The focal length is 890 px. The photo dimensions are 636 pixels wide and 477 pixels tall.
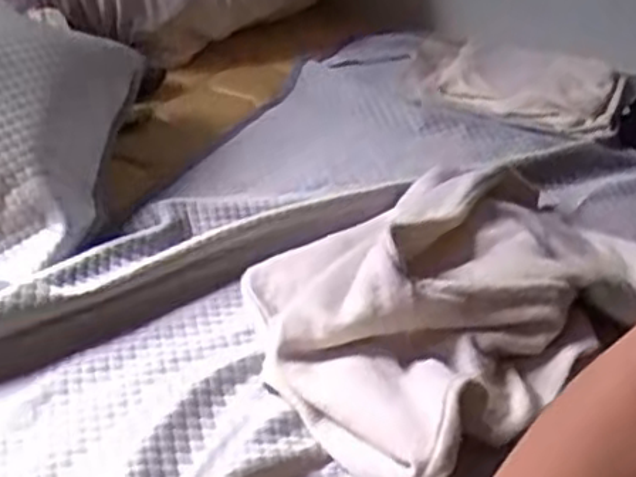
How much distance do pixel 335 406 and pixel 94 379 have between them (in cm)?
23.6

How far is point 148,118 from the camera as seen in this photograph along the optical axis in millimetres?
1273

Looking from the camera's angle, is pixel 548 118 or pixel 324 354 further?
pixel 548 118

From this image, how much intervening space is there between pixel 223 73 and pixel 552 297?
82.1 cm

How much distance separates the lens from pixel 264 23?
1.532 m

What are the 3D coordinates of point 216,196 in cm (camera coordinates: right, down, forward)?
(-12.1, -5.0, 106.4)

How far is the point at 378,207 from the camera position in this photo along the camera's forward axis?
1035 millimetres

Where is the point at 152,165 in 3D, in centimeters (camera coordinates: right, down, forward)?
(-23.7, -10.5, 128.4)

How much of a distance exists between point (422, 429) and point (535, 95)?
0.797 m

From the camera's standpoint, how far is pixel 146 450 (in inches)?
28.71

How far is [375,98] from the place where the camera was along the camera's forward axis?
51.05 inches

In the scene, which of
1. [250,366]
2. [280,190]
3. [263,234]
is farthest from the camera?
[280,190]

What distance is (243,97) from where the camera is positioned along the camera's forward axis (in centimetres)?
151.7

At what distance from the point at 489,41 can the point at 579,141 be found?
0.300 meters

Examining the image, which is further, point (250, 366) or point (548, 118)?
point (548, 118)

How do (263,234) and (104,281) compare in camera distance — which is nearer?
(104,281)

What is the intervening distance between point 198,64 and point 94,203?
498mm

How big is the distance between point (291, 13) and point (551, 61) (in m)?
0.464

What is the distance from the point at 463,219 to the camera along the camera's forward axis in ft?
2.935

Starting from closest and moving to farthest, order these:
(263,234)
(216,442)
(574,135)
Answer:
(216,442), (263,234), (574,135)

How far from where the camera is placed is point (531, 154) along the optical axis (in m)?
1.193

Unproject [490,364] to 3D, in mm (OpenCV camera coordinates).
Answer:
(156, 113, 798)

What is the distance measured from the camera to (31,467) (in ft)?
2.370
